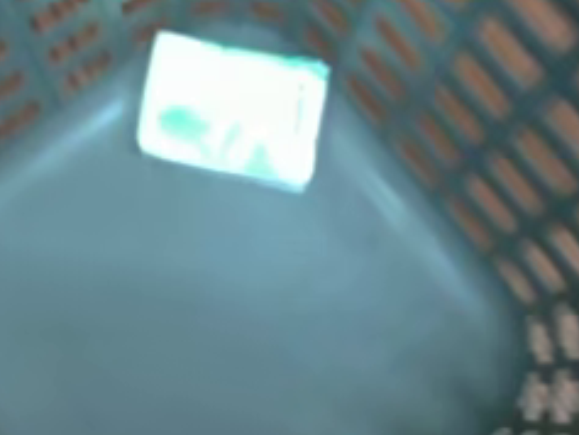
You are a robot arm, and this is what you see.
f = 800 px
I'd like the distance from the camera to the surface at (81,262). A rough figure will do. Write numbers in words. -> three hundred forty-six millimetres
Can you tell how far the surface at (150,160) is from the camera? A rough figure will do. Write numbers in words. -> three hundred sixty-one millimetres
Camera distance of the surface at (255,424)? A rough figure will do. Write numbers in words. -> three hundred thirty-six millimetres
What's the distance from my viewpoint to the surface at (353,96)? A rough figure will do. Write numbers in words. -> three hundred sixty-one millimetres
